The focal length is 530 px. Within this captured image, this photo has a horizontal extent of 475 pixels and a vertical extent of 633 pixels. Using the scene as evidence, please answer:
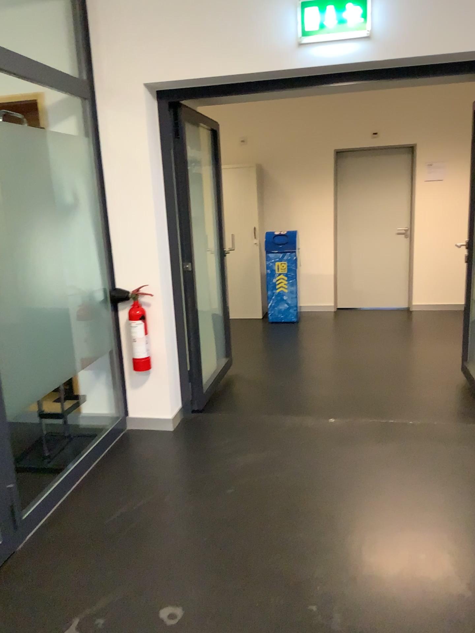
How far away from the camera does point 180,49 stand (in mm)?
2826

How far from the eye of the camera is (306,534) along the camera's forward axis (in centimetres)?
223

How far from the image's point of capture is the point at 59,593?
1965mm

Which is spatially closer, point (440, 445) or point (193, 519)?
point (193, 519)

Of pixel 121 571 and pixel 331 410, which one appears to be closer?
pixel 121 571

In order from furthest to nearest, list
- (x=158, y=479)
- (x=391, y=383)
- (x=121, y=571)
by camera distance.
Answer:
(x=391, y=383) > (x=158, y=479) > (x=121, y=571)

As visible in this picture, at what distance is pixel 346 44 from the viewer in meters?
2.64

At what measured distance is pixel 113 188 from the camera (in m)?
3.04

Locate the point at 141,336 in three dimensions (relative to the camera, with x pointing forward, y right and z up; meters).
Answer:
(3.20, -0.58, -0.16)

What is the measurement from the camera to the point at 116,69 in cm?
291

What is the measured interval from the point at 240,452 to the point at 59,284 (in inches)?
53.4

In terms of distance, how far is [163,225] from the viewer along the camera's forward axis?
3.19m

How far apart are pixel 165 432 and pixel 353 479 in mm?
1226

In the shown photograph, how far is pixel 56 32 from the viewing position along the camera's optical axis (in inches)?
117

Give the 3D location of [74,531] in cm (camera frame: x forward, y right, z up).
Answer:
(234, -72, -99)

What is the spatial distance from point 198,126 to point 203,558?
2.78 metres

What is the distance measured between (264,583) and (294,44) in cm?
249

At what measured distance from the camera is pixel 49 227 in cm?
263

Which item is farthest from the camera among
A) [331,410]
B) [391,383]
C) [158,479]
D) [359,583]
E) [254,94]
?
[391,383]

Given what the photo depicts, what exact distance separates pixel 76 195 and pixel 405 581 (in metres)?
2.58

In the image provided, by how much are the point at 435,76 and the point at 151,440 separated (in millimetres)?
2739

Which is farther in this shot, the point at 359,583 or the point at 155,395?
the point at 155,395

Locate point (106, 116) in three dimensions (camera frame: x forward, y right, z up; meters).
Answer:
(2.96, -0.73, 1.09)
